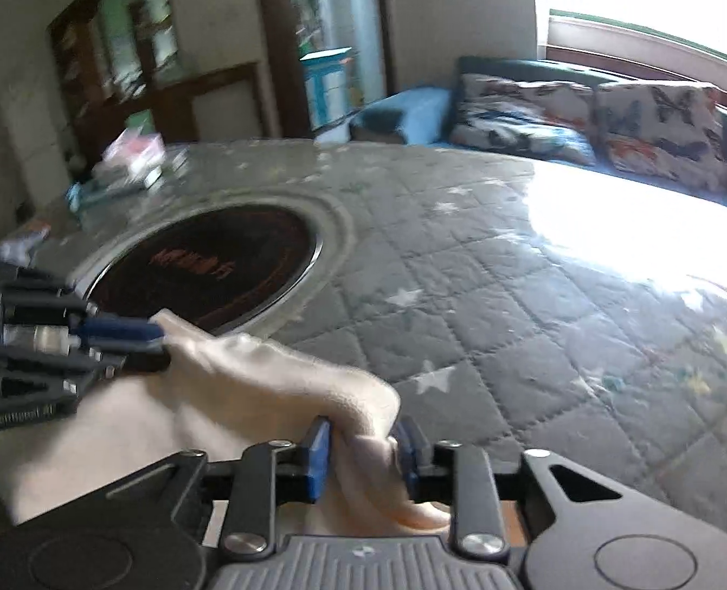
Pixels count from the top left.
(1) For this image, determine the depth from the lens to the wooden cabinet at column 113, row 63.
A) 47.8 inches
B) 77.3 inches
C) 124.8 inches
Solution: C)
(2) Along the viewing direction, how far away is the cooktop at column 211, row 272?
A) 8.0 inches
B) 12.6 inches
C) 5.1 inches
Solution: B)
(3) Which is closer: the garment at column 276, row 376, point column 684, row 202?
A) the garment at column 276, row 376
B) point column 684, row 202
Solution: A)
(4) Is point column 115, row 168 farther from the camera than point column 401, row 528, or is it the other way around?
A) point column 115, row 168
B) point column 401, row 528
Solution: A)
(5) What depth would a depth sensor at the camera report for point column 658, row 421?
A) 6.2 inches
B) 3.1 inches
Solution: A)
